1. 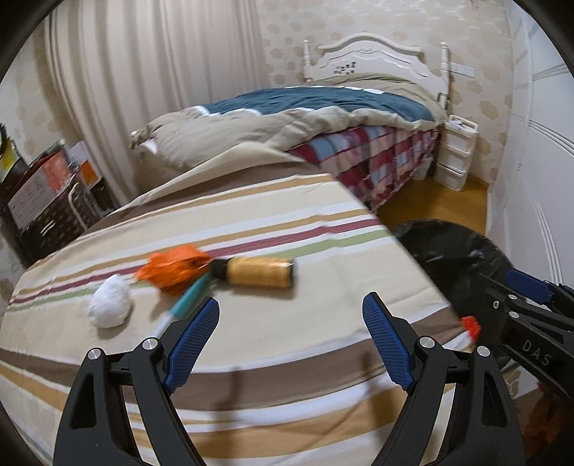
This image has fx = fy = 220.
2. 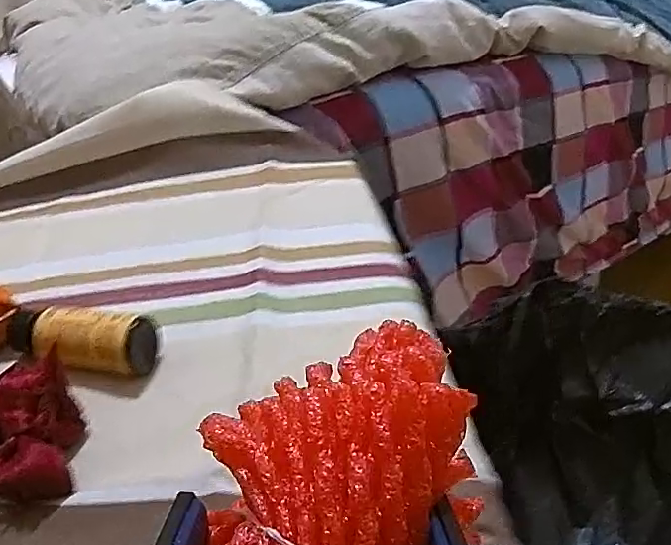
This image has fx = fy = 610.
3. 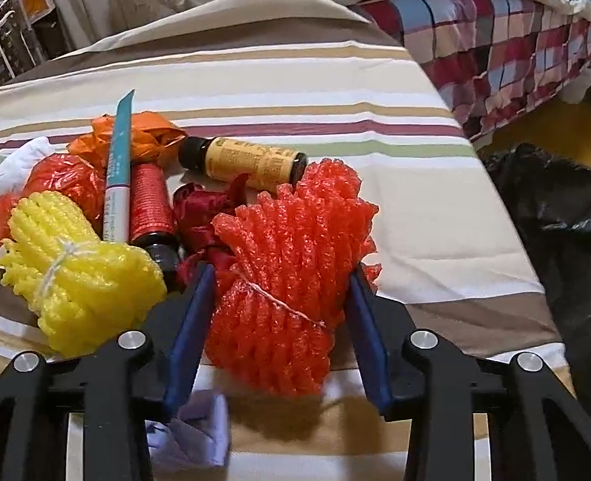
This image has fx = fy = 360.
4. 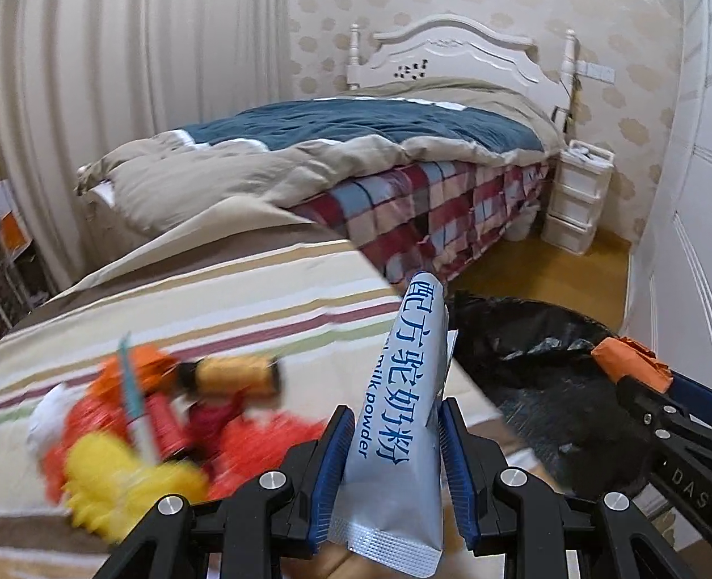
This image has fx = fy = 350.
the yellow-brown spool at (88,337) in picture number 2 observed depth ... 226 millimetres
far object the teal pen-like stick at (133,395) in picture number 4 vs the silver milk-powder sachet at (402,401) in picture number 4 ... The teal pen-like stick
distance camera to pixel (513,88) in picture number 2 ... 663 millimetres
